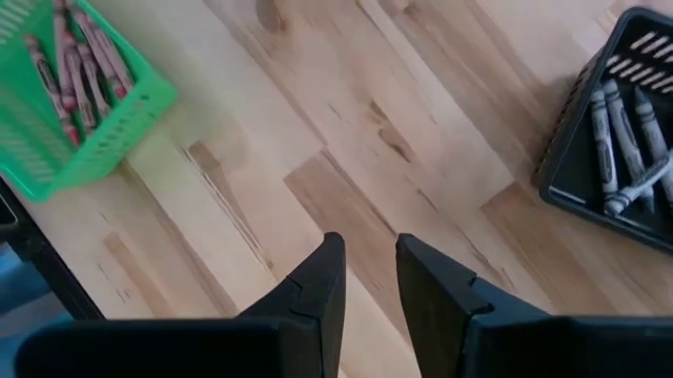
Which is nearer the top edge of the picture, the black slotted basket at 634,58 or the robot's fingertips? the black slotted basket at 634,58
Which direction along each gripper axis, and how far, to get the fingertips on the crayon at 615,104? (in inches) right: 6.6 inches; up: 1.2 inches; forward: 5.2 inches
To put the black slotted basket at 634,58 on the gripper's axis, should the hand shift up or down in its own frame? up
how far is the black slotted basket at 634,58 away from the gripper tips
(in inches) 8.3 inches
